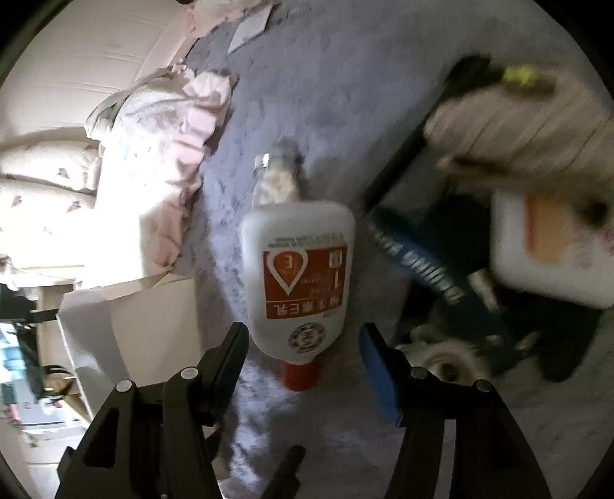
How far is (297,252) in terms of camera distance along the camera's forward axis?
0.115m

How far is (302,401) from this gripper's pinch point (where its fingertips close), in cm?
8.5

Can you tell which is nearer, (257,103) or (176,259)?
(257,103)

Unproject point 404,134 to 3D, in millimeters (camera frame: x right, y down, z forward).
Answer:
(59, -78, 114)

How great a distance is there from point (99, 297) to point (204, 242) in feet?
0.443

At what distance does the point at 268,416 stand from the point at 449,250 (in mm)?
210

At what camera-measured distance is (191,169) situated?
0.236 m

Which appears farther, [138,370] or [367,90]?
[138,370]

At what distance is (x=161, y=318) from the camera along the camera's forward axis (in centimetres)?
21.2

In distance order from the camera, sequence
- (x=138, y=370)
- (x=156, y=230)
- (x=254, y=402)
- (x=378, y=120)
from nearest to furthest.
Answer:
(x=378, y=120) < (x=138, y=370) < (x=254, y=402) < (x=156, y=230)

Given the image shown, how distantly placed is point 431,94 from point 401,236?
102mm

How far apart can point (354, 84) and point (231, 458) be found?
0.449 meters

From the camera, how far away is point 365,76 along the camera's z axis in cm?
12.3

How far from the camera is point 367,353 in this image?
102 millimetres

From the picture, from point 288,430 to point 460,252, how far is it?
0.659ft

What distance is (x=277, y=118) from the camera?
0.558 ft

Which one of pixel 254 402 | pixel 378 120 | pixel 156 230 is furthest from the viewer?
pixel 156 230

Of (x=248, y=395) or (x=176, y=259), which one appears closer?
(x=248, y=395)

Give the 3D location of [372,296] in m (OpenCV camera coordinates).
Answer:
(0.042, 0.017, 0.138)

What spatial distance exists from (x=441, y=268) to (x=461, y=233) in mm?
27

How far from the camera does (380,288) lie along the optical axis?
0.440ft

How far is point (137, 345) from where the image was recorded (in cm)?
18.0

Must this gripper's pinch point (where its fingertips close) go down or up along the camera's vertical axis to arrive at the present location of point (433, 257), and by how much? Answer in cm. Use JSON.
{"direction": "up", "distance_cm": 4.0}

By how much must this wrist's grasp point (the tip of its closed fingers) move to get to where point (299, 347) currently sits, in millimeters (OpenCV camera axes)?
(-3, 9, 2)

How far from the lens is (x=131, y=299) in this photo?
190 mm

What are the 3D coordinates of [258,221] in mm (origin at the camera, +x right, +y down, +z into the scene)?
(-21, -22, 112)

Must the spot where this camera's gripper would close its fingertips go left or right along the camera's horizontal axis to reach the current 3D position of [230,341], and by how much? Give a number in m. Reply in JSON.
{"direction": "left", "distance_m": 0.034}
